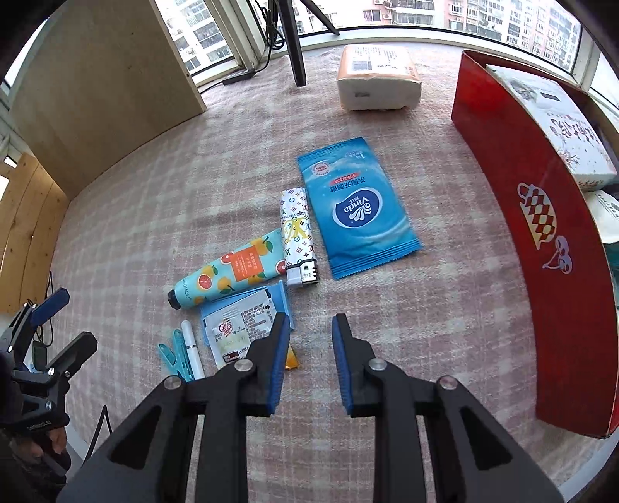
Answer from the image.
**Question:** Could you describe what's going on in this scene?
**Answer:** Several small items, including a blue wipes pack, a fruit-patterned tube and a patterned stick-like item, lie on a checked cloth near some windows. Black gripper jaws reach in from the bottom, and a red box holding other items stands on the right.

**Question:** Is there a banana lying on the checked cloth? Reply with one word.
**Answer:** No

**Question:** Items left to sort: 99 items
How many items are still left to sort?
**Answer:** There are 99 items left to sort.

**Question:** How wide must the gripper open to fit around the patterned lighter at [296, 240]? Report lengths in centimeters. Roughly is fine.
**Answer:** 2

**Question:** i need the depth for the patterned lighter at [296, 240]
Report lengths in centimeters. Roughly is fine.
**Answer:** 17

